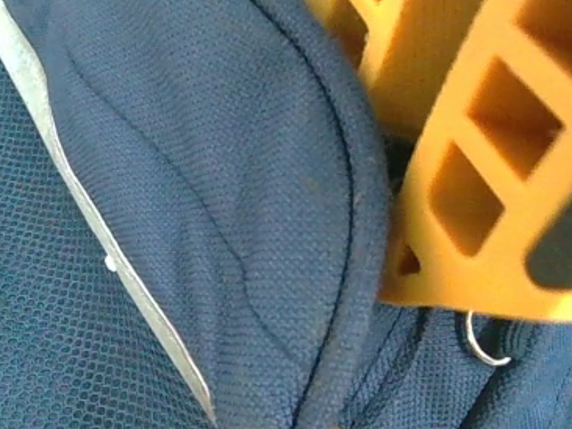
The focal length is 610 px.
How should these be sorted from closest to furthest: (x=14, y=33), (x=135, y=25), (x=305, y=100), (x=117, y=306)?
(x=305, y=100) → (x=135, y=25) → (x=117, y=306) → (x=14, y=33)

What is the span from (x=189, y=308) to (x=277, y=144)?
0.096 feet

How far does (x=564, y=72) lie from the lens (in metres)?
0.05

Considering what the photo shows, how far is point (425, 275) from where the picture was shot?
0.247 feet

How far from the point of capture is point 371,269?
2.97 inches

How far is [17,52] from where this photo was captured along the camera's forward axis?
0.514ft

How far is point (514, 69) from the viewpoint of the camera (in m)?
0.06

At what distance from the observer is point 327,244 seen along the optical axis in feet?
0.25

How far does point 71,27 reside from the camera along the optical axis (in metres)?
0.12

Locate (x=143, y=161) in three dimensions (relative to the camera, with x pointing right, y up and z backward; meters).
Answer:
(-0.025, 0.009, -0.104)

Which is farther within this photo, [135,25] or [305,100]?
[135,25]

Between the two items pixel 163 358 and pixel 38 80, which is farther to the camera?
pixel 38 80

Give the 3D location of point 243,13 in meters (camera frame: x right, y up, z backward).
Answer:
(-0.006, 0.028, -0.085)

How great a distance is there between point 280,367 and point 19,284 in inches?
3.25

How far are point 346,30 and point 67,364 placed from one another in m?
0.09

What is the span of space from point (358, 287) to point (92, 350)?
0.07m

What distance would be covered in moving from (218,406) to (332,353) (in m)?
0.02

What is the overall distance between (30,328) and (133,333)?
0.02 meters

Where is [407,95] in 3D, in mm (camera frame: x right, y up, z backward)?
(16, 15, -82)

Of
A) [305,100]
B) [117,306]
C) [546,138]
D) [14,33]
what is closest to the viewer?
[546,138]

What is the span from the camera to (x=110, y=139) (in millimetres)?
110

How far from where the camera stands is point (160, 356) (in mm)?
120

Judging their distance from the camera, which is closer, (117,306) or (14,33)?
(117,306)
